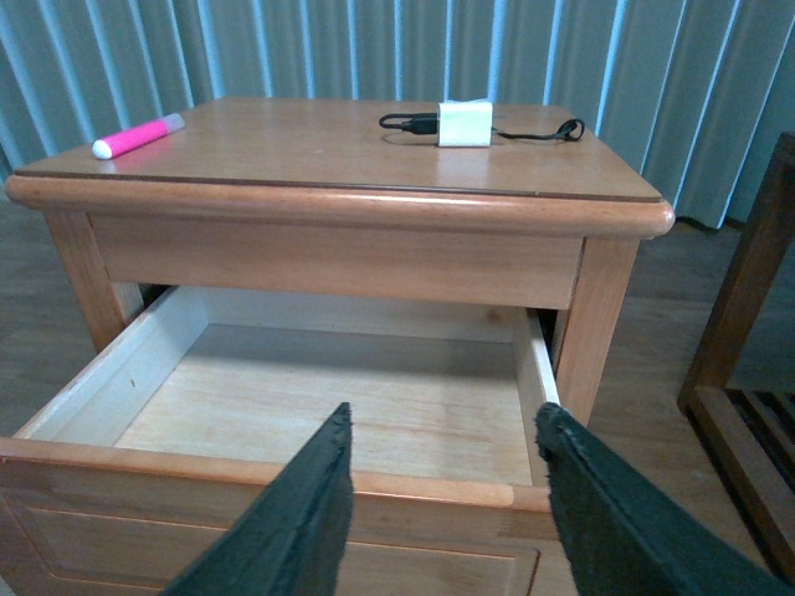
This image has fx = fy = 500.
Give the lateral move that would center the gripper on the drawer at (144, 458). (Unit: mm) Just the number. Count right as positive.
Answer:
-142
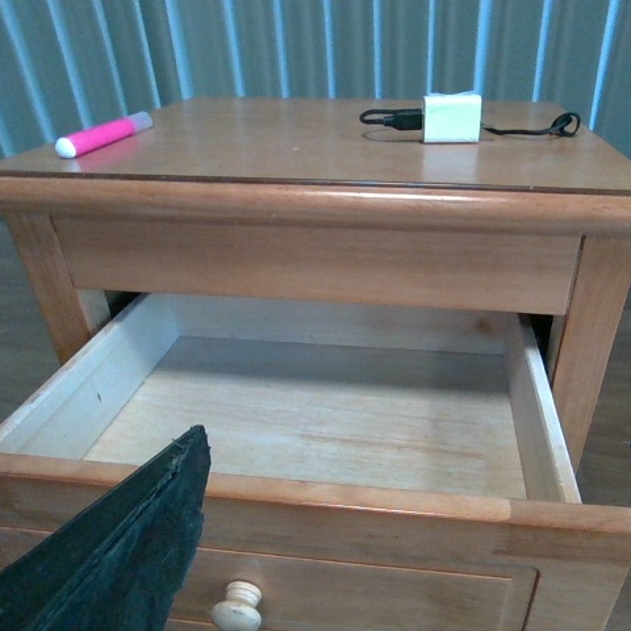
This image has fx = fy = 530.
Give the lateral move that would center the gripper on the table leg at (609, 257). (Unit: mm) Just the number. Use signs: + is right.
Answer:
+151
